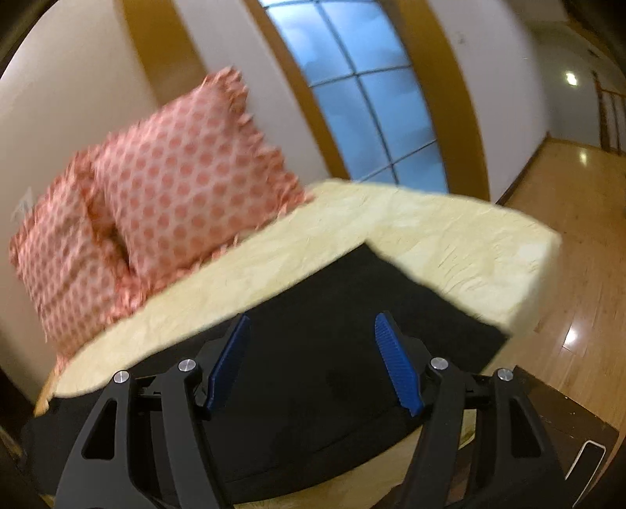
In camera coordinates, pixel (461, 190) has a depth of 51.9in.
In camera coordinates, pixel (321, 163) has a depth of 26.8in.
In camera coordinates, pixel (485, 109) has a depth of 37.6in.
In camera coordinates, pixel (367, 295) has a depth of 7.2in.
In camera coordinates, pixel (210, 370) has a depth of 2.8in.
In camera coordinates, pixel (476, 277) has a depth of 6.0in.
